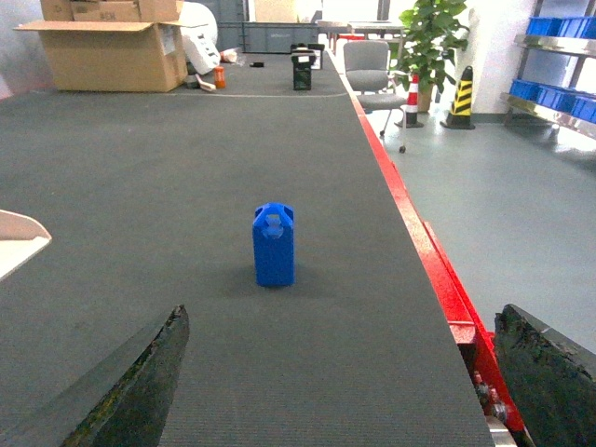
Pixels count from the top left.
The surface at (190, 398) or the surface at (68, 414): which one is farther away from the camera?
surface at (190, 398)

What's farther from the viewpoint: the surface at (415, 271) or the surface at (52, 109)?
surface at (52, 109)

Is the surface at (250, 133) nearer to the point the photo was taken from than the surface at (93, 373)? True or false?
false

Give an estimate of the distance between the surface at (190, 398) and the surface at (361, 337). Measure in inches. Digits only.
6.8

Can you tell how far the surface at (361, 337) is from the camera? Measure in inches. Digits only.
15.0

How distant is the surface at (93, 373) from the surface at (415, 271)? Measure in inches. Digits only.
17.6

